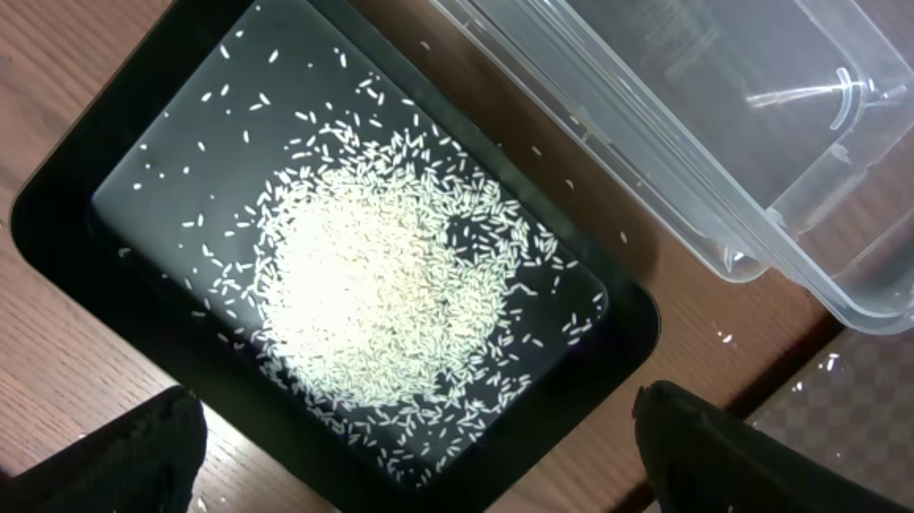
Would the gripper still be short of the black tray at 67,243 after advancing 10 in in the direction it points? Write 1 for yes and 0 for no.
0
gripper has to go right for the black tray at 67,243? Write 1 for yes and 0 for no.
0
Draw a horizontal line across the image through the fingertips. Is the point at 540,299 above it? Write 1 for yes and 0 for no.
1
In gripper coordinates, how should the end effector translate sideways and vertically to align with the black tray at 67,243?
7.0 in to the left; 1.9 in down
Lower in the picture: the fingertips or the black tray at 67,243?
the fingertips
